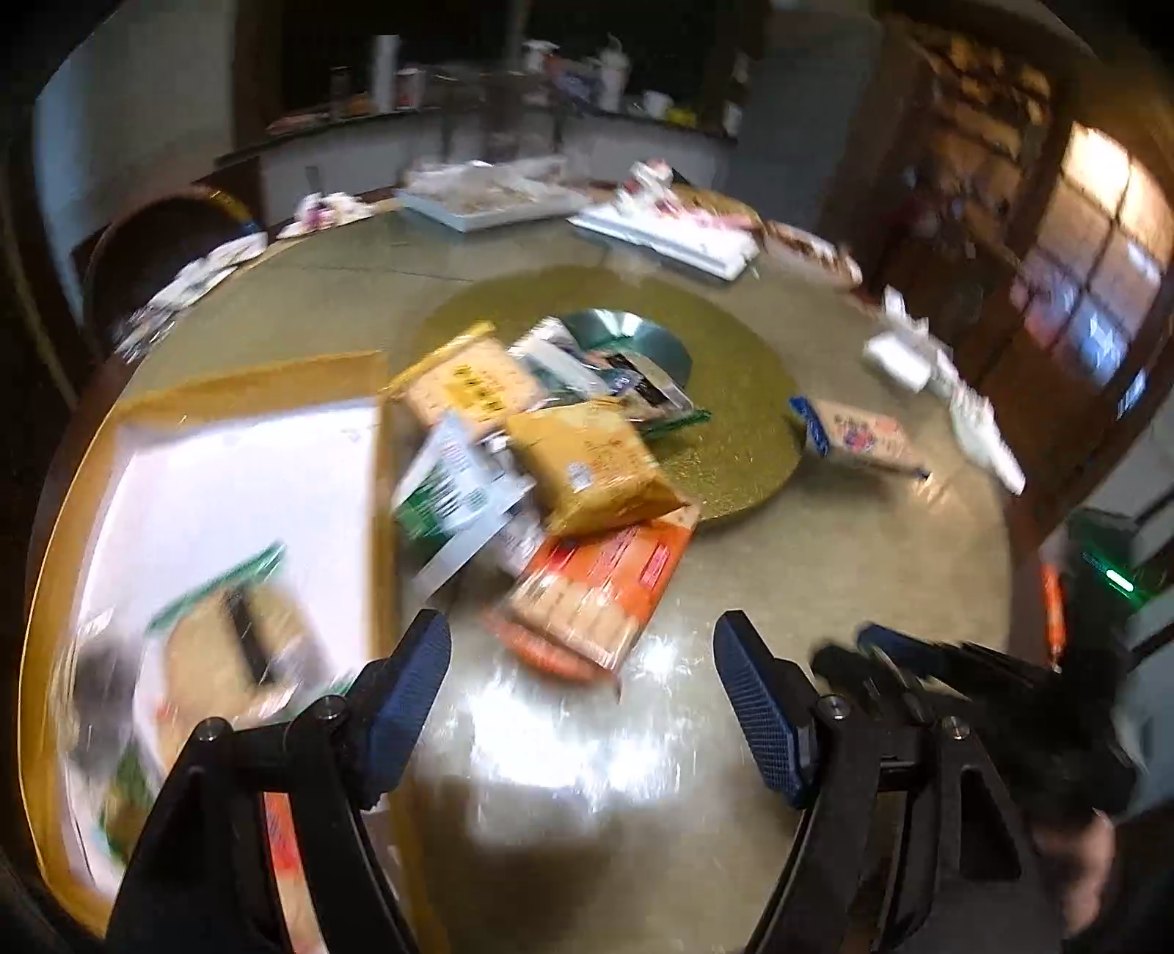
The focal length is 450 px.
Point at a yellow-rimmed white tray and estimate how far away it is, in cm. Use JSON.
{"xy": [219, 400], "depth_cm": 22.1}
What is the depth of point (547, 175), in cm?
50.3
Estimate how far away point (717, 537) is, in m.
0.283
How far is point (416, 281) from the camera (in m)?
0.421
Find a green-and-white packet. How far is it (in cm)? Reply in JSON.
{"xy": [456, 492], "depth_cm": 19.7}
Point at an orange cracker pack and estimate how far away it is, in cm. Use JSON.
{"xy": [608, 579], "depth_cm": 19.3}
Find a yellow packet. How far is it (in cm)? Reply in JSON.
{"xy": [587, 461], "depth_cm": 19.4}
